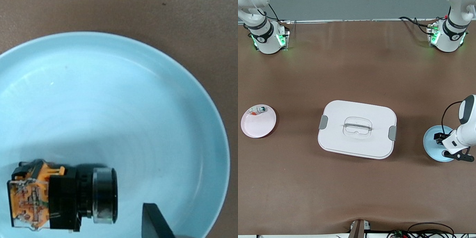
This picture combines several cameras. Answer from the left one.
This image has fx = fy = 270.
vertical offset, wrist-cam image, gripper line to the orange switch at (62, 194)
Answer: 0.015 m up
